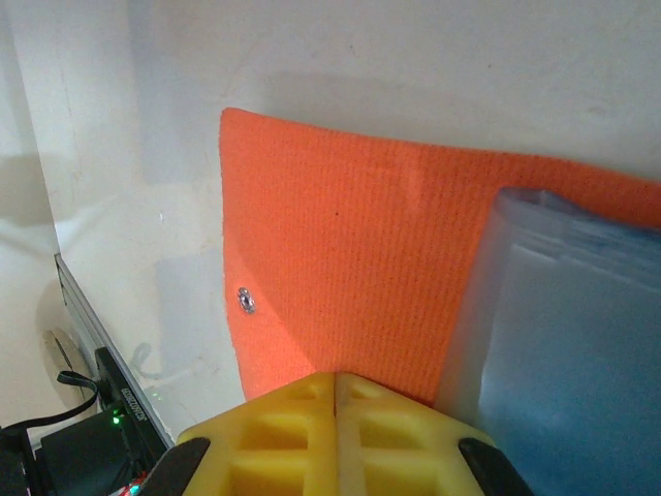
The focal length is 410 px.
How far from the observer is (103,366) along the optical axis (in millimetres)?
366

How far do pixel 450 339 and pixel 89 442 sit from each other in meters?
0.33

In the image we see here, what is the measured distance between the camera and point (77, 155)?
29.7 centimetres

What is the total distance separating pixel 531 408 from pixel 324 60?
3.00 inches

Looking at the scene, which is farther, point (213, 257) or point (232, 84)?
point (213, 257)

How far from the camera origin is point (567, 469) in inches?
2.39

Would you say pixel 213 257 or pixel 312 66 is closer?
pixel 312 66

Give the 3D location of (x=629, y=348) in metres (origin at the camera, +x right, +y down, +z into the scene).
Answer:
(0.038, 0.013, 0.051)

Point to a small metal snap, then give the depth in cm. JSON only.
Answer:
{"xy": [246, 300], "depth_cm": 12.4}

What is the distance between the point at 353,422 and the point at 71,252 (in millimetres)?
450

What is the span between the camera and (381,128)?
78 millimetres

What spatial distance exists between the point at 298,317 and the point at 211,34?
0.282 ft

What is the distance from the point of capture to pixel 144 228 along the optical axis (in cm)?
21.0

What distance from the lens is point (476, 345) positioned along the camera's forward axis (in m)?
0.07

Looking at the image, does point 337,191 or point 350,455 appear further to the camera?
point 337,191

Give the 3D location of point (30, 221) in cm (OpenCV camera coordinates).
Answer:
(-37.7, -3.3, 50.9)

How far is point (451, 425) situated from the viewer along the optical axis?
6.8 centimetres

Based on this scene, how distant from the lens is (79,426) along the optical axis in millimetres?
315
